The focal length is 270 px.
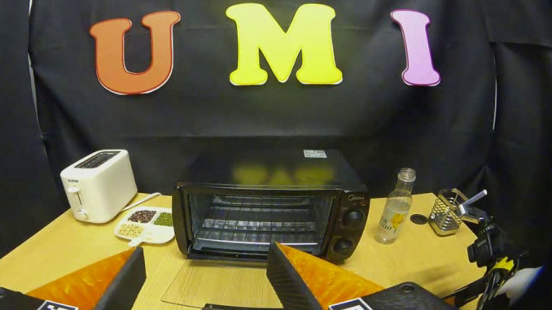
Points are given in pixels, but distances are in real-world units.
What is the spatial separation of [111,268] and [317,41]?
0.78 metres

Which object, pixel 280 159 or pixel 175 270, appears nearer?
pixel 175 270

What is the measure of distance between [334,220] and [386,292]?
1.177ft

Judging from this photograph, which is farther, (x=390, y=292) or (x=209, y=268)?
(x=209, y=268)

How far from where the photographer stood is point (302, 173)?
1.542 ft

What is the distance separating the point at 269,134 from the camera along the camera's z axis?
2.527 feet

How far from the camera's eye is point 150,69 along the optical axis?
674 millimetres

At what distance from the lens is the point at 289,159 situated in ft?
1.80

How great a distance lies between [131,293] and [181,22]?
790 mm

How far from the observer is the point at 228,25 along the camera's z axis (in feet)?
2.18

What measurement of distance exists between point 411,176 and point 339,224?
196 millimetres

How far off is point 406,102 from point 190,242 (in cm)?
77.2

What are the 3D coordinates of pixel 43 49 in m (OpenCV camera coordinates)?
(-0.764, -0.416, 0.544)

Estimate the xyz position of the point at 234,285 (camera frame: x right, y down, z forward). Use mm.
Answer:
(-60, 273, 417)

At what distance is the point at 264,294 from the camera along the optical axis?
40.3 cm

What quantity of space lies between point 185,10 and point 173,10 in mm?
36

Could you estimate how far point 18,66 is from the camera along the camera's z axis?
47.2cm

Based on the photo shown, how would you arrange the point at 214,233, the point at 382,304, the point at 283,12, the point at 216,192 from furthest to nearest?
the point at 283,12
the point at 214,233
the point at 216,192
the point at 382,304

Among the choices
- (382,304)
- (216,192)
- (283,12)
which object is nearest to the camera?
(382,304)

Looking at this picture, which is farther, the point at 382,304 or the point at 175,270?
the point at 175,270

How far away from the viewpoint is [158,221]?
566 millimetres

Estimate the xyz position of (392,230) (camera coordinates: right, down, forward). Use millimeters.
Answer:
(266, 187, 514)

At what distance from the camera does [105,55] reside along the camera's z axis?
2.048ft
